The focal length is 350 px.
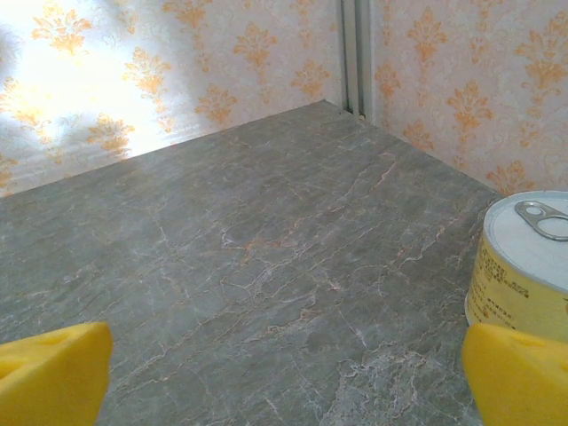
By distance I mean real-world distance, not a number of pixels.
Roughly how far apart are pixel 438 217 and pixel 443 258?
4.6 cm

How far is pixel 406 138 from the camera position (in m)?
0.478

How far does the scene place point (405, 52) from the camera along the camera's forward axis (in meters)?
0.417

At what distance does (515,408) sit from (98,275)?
0.290 meters

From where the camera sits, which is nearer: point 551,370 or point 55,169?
point 551,370

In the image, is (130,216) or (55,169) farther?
(55,169)

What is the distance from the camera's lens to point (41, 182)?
1.454 feet

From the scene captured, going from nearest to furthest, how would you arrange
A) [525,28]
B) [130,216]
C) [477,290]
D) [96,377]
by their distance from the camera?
[96,377], [477,290], [525,28], [130,216]

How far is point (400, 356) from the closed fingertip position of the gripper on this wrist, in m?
0.122

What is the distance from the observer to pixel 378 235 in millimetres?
269

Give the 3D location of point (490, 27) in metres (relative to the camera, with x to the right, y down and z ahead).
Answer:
(0.178, -0.161, 0.301)

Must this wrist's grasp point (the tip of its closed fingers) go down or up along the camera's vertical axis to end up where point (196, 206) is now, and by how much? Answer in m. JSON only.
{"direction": "up", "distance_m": 0.039}

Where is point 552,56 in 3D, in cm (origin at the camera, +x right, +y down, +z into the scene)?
(20.2, -11.7, 26.2)

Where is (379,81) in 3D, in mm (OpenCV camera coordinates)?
(130, -183, 489)

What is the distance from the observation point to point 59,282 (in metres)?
0.280

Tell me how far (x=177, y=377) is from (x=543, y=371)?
0.606 feet

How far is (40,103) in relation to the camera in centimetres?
40.3

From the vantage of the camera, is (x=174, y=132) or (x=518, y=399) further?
(x=174, y=132)

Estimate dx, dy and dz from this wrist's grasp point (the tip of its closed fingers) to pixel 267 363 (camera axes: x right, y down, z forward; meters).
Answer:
(-0.012, 0.052, 0.103)

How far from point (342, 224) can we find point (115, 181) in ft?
0.936

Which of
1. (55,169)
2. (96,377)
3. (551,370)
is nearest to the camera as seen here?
(551,370)

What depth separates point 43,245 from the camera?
0.327m

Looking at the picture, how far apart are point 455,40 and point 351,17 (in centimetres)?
16.7

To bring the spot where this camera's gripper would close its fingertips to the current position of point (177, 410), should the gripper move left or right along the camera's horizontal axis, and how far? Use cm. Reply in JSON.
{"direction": "left", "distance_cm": 5.9}

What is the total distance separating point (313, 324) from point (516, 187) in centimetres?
25.2

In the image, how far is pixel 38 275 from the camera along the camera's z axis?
11.49 inches

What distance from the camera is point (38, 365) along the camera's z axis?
0.068 metres
